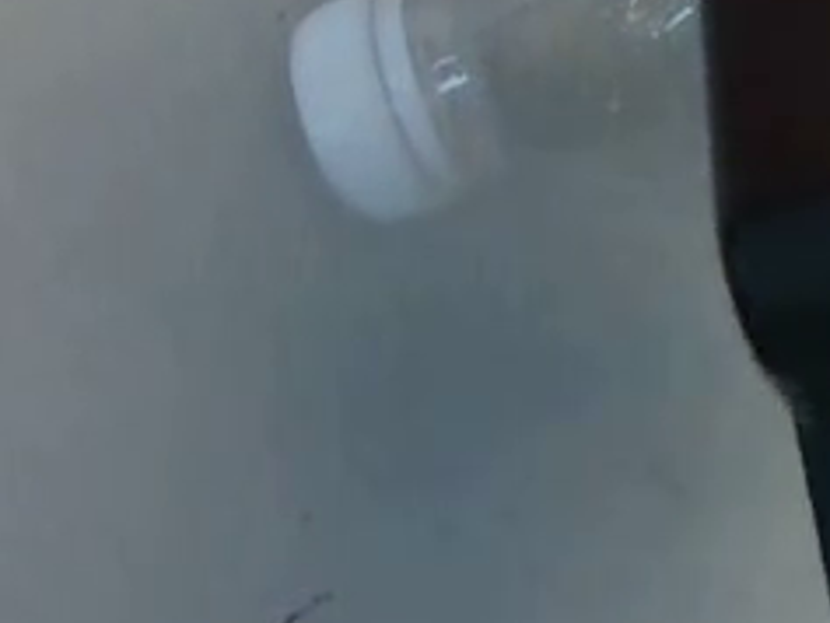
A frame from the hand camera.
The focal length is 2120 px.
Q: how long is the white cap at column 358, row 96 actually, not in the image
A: 3.1 cm
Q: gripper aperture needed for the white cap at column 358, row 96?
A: 1.8 cm
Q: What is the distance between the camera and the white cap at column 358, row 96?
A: 28.9 cm
